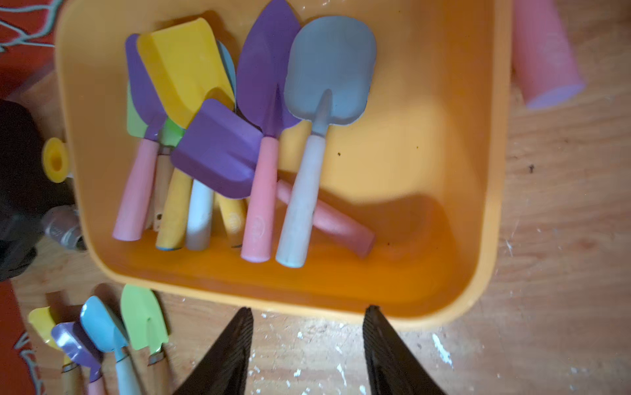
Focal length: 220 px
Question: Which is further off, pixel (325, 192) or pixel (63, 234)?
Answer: Pixel (63, 234) is further away.

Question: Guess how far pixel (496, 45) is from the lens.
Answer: Approximately 10.6 centimeters.

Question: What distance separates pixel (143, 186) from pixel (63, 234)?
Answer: Somewhere around 16.7 centimeters.

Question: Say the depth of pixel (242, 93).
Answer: Close to 20.7 centimeters.

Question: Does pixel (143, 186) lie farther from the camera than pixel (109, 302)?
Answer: No.

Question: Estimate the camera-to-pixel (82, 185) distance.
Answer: Pixel (82, 185) sits about 22.6 centimeters away.

